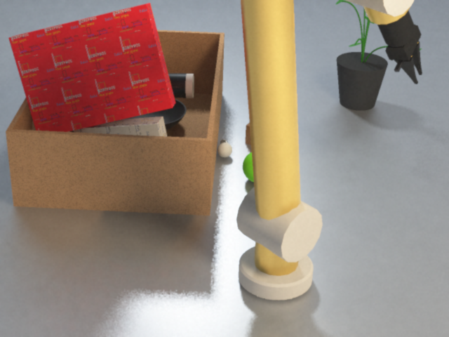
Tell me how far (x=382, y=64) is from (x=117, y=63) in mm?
749

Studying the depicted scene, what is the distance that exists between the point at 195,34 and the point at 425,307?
985 mm

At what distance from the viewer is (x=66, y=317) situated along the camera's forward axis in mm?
1420

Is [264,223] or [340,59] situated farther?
[340,59]

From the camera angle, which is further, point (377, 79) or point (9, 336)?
point (377, 79)

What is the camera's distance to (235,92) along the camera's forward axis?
2.248 meters

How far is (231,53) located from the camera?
2.489 metres

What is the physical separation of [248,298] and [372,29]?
146.4cm

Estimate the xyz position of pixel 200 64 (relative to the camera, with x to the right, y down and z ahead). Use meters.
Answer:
(-0.063, -0.268, 2.187)

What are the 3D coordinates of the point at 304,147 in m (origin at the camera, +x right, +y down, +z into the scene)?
(0.187, -0.050, 1.986)

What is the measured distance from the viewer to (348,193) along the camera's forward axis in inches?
71.10

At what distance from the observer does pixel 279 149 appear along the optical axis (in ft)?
4.399

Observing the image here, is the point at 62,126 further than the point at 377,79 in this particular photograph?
No

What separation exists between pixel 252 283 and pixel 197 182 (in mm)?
284

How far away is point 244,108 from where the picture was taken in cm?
216.2

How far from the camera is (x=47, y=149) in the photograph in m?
1.653

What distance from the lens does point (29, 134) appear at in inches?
64.50
